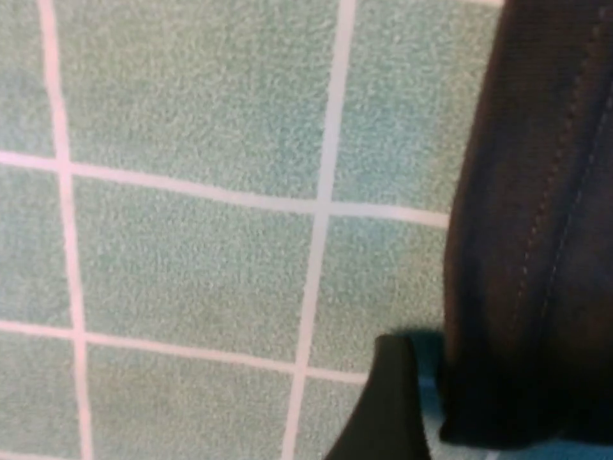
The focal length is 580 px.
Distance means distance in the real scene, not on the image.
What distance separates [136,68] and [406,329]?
0.07 meters

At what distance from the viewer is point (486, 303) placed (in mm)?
111

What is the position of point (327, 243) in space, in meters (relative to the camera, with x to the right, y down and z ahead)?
(0.004, 0.003, 0.117)

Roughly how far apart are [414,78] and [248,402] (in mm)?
84

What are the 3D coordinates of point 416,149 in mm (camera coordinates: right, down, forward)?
(20, -15, 107)

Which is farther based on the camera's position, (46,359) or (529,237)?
(46,359)

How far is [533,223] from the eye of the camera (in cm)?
10.2

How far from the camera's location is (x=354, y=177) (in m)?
0.11

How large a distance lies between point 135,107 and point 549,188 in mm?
76

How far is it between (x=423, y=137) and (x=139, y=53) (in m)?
0.05

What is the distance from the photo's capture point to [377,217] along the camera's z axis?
4.48 inches

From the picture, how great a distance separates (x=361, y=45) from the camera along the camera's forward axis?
0.10 metres

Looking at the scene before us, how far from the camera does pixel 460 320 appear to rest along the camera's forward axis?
11.4 cm

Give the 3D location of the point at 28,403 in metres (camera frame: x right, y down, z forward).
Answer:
(-0.067, 0.042, 0.144)

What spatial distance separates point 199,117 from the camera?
0.11 m

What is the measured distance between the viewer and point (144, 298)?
12.7cm

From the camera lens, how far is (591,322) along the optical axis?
0.11m

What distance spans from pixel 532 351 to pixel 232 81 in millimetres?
78

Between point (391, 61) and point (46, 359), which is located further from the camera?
point (46, 359)

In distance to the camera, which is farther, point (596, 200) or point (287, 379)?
point (287, 379)

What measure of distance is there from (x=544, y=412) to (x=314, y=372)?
0.05 meters
